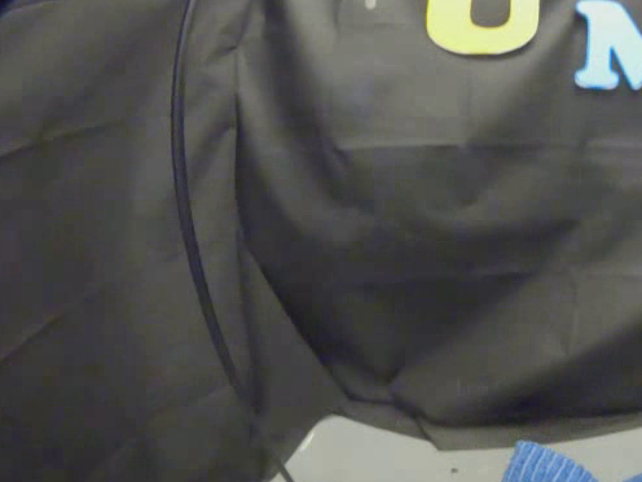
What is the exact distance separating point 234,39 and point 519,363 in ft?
4.320

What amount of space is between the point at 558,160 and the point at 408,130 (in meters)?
0.364

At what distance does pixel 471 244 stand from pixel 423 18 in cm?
66.8

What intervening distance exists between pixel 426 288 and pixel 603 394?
2.043 feet

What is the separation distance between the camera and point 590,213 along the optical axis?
82.1 centimetres

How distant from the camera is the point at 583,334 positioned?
0.847 m

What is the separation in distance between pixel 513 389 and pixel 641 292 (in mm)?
459

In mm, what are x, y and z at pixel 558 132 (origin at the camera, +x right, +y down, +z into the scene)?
(513, -298, 804)

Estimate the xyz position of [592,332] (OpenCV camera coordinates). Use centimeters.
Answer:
(65.7, 26.0, 83.5)

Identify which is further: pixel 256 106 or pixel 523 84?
pixel 256 106

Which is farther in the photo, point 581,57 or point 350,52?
point 350,52

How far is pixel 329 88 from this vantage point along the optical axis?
0.997 metres

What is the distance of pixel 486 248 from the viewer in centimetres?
91.6

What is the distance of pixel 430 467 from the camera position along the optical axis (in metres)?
0.954

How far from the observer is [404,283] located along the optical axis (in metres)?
1.012

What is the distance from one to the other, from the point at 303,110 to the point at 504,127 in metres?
0.506

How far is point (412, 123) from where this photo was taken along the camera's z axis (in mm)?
932

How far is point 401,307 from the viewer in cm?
103.7

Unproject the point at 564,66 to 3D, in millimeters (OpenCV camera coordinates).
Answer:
(499, -477, 753)

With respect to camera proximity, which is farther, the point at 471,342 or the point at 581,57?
the point at 471,342

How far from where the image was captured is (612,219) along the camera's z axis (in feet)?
2.627
